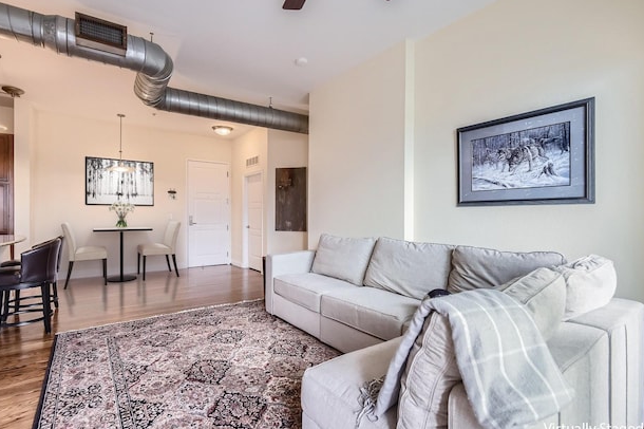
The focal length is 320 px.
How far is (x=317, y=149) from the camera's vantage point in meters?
4.39

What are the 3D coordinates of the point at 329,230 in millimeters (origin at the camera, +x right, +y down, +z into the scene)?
(99, 215, 4138)

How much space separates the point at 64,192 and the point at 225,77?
12.5 ft

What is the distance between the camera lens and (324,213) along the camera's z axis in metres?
4.25

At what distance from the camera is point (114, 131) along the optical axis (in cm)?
583

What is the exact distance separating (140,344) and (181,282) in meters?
2.57

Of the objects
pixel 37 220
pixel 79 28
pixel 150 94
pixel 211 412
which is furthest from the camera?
pixel 37 220

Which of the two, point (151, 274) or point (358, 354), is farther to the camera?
point (151, 274)

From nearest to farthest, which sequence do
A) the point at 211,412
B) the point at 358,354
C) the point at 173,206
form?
the point at 358,354 < the point at 211,412 < the point at 173,206

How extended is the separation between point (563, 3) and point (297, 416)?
3.25 m

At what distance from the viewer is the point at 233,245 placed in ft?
23.2

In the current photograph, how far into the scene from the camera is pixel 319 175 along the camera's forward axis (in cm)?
434

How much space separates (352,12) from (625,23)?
1873 mm

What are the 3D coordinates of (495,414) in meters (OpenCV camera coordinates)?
(0.43, 0.50, 0.80)

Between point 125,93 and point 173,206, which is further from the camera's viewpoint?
point 173,206

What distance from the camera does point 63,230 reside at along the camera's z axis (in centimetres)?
477

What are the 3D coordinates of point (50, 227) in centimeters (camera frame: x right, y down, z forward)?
(-466, 23, 529)

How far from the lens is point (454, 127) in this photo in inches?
116

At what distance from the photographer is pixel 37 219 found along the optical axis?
5.19 metres

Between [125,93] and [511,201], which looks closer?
[511,201]

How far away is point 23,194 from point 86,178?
3.25 ft

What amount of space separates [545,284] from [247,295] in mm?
3853

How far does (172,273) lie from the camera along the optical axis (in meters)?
5.96
